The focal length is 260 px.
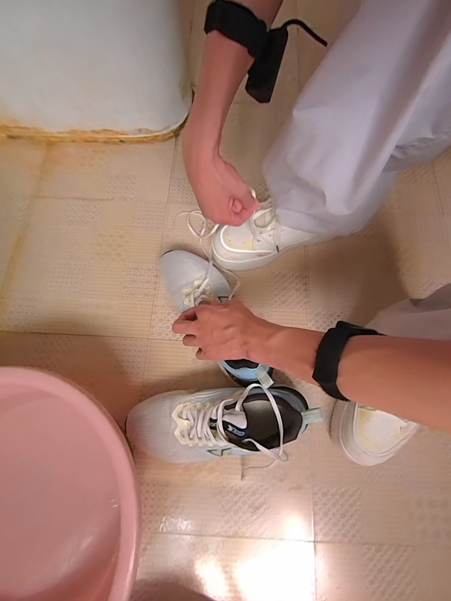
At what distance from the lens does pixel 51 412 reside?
16.73 inches

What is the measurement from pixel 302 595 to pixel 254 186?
2.332 ft

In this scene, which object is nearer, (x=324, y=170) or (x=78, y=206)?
(x=324, y=170)

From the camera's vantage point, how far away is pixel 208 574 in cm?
38.7

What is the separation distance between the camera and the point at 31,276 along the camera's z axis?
513 millimetres

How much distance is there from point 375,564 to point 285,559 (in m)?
0.136

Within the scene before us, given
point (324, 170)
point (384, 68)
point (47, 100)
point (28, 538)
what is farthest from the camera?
point (47, 100)

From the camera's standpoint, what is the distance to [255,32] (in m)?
0.273

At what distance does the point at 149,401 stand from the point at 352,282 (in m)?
0.437

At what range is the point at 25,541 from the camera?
37.4 centimetres

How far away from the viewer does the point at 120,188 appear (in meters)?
0.572

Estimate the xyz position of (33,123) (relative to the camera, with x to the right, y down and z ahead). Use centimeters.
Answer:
(-41.2, -38.1, 56.0)

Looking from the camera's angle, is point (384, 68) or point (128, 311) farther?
point (128, 311)

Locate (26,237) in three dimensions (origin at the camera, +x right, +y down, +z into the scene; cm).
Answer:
(-40.8, -12.8, 53.2)

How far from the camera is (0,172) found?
563mm

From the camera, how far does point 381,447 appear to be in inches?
15.05

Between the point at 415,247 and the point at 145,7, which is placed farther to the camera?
the point at 415,247

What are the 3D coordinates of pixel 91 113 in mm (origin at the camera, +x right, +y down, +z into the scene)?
(-278, -388, 540)

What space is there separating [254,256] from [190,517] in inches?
17.55

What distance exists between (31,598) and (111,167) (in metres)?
0.733

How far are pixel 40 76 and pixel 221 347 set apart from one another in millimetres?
586

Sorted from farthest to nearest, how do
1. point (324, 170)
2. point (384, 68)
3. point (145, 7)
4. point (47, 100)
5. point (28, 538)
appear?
point (47, 100), point (145, 7), point (28, 538), point (324, 170), point (384, 68)

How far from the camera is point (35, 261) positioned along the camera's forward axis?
0.521 meters
